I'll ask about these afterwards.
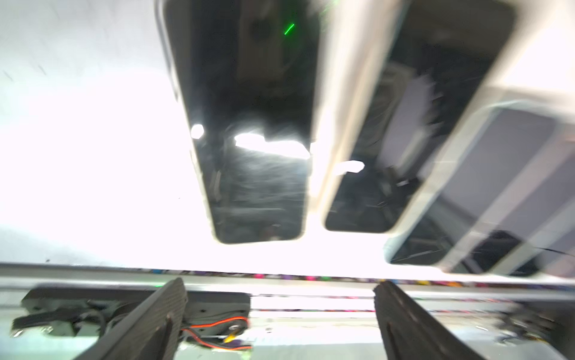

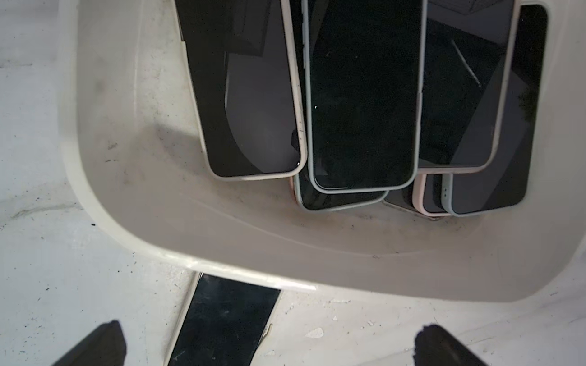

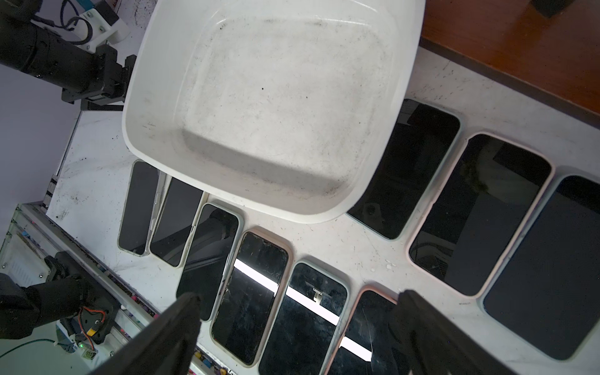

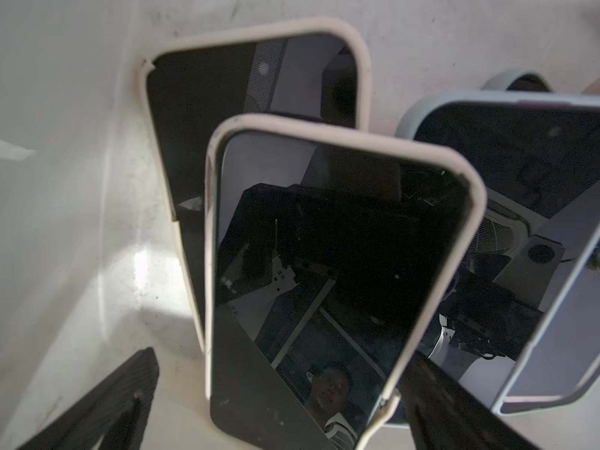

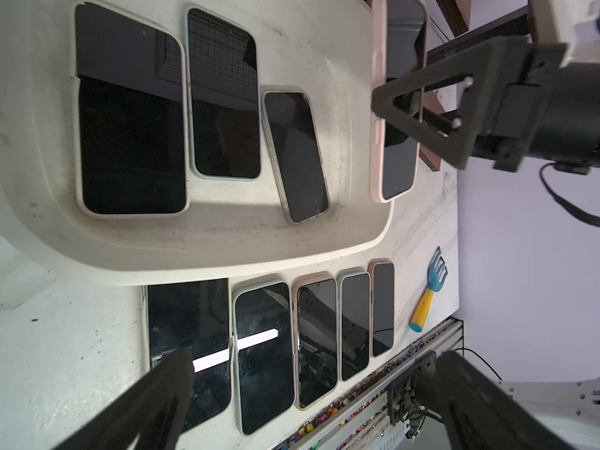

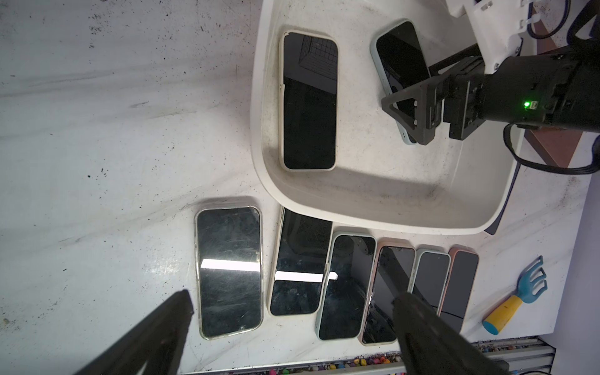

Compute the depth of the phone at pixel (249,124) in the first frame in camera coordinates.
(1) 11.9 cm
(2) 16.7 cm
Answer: 1
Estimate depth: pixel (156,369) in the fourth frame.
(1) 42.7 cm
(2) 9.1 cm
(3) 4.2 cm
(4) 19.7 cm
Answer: 2
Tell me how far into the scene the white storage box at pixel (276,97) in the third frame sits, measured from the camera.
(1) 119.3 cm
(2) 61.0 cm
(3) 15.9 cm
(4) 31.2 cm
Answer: 4
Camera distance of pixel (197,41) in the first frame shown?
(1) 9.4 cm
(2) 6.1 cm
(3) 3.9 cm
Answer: 1
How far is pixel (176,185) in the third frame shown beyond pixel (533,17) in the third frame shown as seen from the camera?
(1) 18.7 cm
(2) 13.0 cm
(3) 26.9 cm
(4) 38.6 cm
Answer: 2
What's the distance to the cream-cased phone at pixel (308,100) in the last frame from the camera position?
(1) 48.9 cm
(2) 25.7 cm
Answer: 2
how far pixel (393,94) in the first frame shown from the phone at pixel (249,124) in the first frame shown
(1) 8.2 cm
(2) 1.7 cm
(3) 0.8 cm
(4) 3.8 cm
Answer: 1
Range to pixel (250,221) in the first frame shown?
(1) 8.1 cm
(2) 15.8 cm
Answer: 2
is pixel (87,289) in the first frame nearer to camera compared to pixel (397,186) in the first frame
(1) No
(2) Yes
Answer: 1
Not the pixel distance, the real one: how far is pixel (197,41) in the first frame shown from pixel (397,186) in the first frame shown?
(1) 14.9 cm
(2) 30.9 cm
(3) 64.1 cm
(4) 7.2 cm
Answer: 1
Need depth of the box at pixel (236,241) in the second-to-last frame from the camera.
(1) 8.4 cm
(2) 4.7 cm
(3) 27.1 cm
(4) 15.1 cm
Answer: 3
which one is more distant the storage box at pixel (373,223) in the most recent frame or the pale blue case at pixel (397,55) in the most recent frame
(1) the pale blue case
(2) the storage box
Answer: 1
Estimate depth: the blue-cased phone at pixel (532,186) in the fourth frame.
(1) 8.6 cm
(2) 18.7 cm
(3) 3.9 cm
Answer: 1
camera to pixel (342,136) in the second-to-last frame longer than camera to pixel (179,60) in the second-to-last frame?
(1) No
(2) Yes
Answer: 2
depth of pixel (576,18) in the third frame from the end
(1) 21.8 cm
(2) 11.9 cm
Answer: 2
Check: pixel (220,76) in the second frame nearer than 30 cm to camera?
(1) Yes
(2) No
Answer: 1
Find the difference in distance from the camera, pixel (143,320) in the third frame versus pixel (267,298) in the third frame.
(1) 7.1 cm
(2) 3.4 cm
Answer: 1
